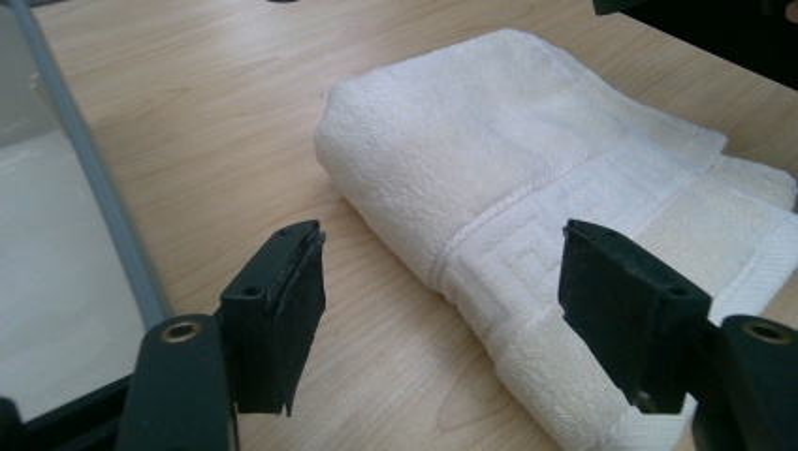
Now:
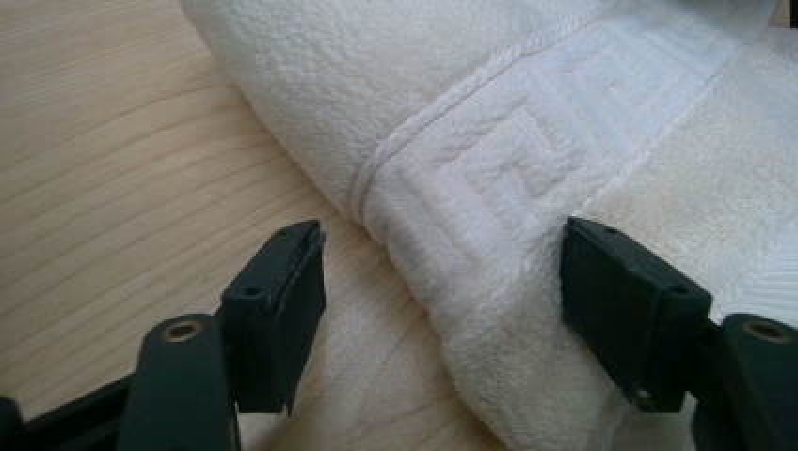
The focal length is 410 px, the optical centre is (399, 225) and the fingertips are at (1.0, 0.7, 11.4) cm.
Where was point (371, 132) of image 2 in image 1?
[443, 236]
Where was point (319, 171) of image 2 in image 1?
[411, 259]
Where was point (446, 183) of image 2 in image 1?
[488, 263]
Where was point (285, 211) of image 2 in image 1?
[383, 287]
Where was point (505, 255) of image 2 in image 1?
[529, 306]
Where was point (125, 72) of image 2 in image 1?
[272, 194]
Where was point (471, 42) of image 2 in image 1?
[501, 182]
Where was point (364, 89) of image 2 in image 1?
[437, 211]
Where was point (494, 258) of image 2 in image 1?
[520, 308]
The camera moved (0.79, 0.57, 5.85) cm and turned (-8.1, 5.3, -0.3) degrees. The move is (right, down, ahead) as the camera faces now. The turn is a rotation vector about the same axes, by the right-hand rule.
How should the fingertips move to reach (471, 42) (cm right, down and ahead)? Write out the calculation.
Match in image 1: (501, 182)
Lens distortion: small
Without the rotation = (501, 182) rotated by (8.1, -5.3, 0.3) degrees = (464, 124)
Disparity in y = 124 − 42 = 82 px
Pixels from centre = 124 − 225 = -101 px
Depth = (focal length × move down − pixels from centre × move ahead) / disparity = (410 × 0.57 − (-101) × 5.85) / 82 = (233.7 − (-590.85)) / 82 = 824.55 / 82 = 10.1 cm
Right of the camera = (x − centre x) × depth / focal length = (471 − 399) × 10.1 / 410 = 1.8 cm
Down from the camera = (y − centre y) × depth / focal length = (42 − 225) × 10.1 / 410 = -4.5 cm
Offset = (right, down, depth) − fingertips = (1.8, -4.5, 10.1) − (1.0, 0.7, 11.4) = (0.8, -5.2, -1.3) cm
Would closing now pinch that exact spot? no
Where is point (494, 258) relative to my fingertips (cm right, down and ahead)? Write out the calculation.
Match in image 1: (520, 308)
Lens distortion: small, but there's too little parallax to triangulate reliably
Estimated depth ≈ 8.6 cm
Right of the camera = (x − centre x) × depth / focal length = (494 − 399) × 8.6 / 410 = 2.0 cm
Down from the camera = (y − centre y) × depth / focal length = (258 − 225) × 8.6 / 410 = 0.7 cm
Offset = (right, down, depth) − fingertips = (2.0, 0.7, 8.6) − (1.0, 0.7, 11.4) = (1.0, 0.0, -2.8) cm
Would closing now pinch that exact spot? maybe
